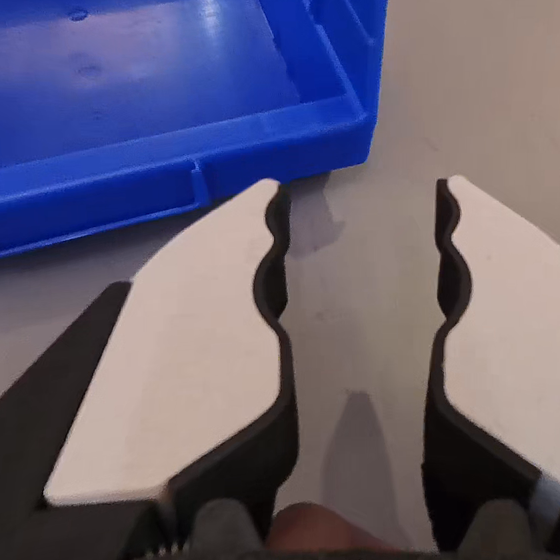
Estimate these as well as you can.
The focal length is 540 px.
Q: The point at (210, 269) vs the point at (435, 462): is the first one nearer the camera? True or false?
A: false
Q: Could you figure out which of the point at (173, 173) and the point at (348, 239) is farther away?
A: point at (348, 239)
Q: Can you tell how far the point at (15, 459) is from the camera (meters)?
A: 0.074
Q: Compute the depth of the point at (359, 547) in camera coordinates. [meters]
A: 0.166
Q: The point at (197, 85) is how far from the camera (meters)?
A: 0.262
